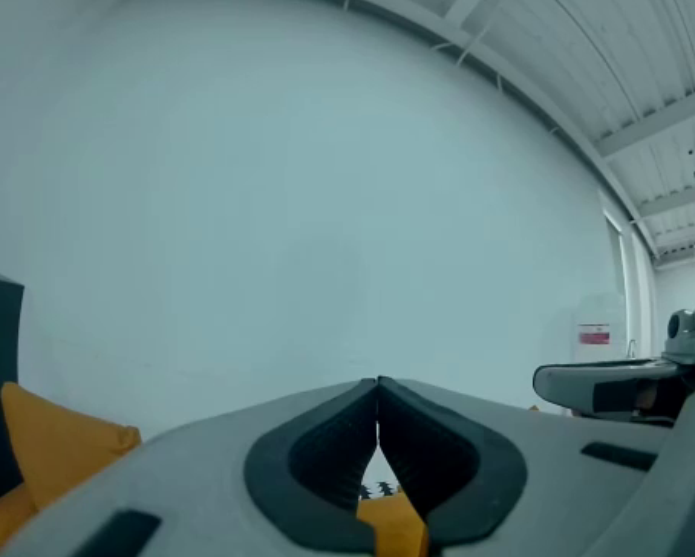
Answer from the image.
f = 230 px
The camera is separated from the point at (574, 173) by 128.0 centimeters.
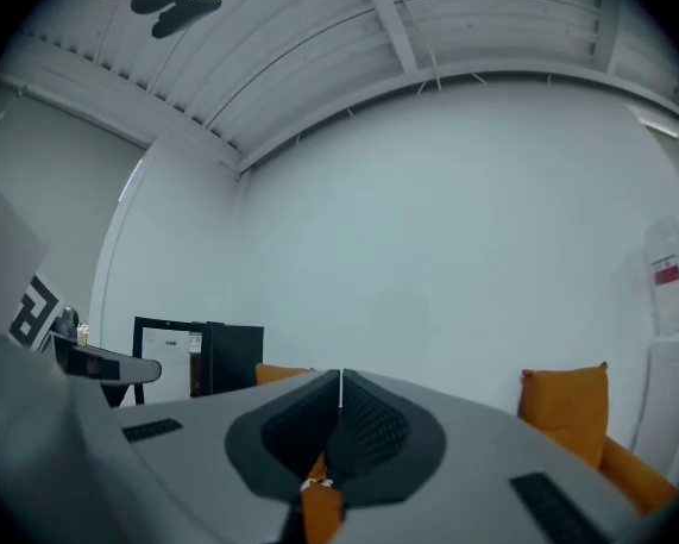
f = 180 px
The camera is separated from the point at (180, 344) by 64.9 centimeters.
